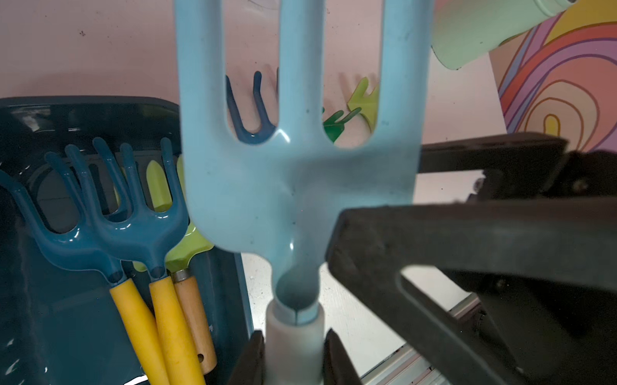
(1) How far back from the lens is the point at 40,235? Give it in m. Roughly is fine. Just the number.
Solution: 0.18
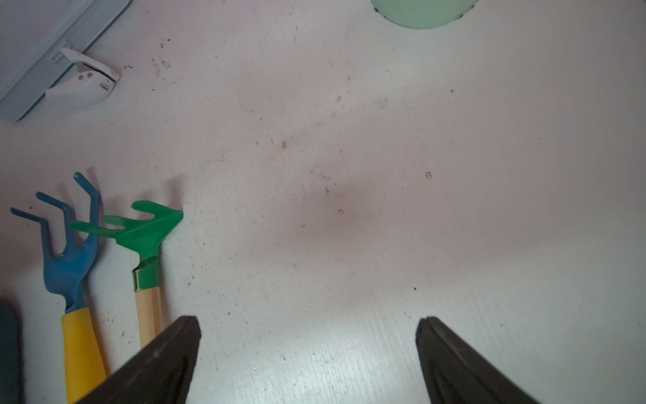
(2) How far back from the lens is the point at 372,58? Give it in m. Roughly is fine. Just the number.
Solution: 0.21
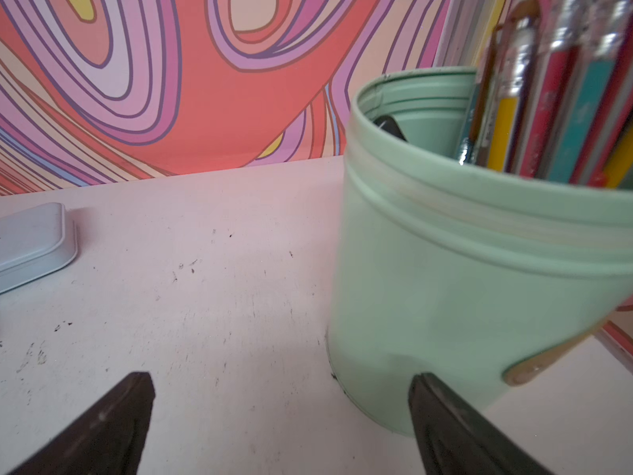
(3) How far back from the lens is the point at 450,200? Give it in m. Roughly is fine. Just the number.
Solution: 0.07
